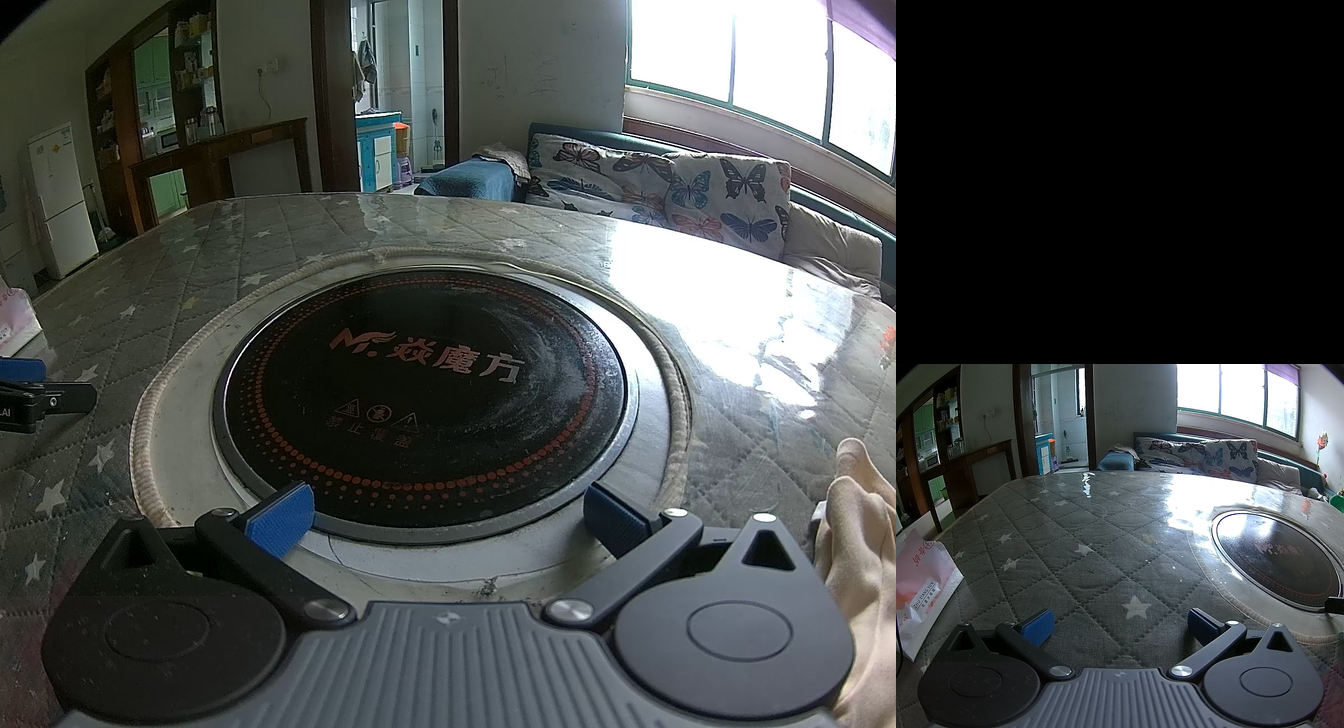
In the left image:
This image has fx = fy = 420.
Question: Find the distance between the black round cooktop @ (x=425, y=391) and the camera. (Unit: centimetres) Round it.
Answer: 21

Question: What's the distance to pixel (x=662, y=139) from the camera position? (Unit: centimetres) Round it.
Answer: 161

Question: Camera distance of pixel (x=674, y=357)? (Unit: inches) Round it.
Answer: 9

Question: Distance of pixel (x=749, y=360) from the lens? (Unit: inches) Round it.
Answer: 9

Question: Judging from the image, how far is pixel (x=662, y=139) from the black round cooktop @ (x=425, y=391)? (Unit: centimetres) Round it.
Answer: 217

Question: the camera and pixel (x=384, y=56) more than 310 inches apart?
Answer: no

